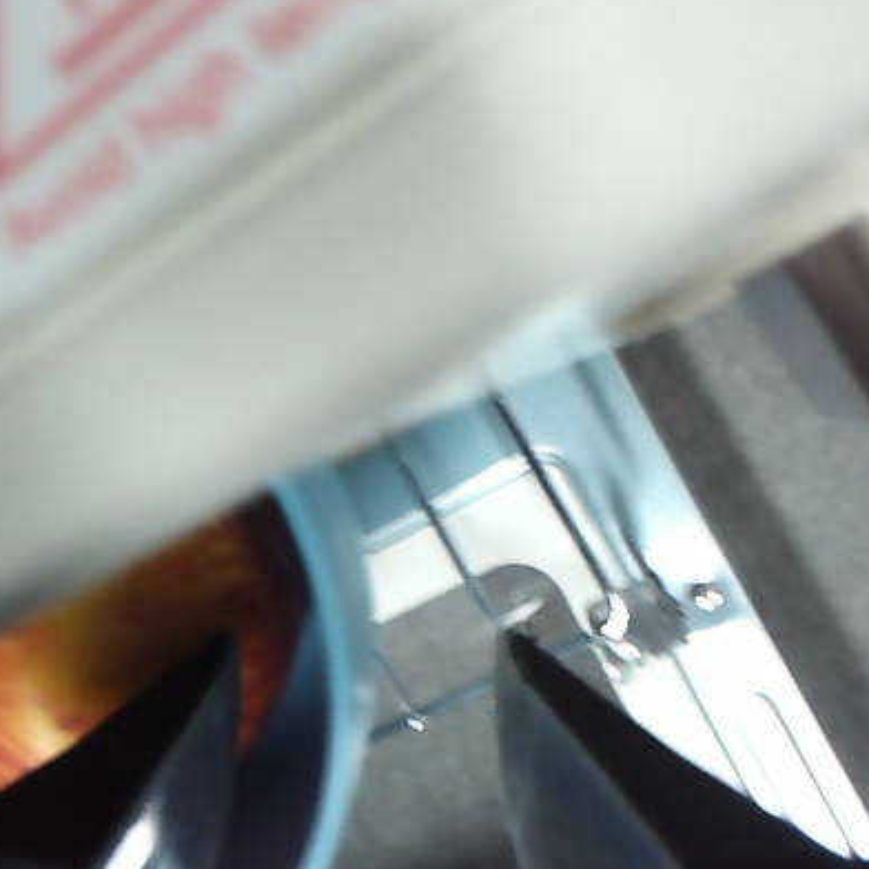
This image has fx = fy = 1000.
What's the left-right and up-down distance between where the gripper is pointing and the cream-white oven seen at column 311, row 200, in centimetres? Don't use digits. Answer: Left: zero centimetres; up: seven centimetres.
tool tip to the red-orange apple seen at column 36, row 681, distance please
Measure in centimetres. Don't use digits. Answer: Four centimetres.
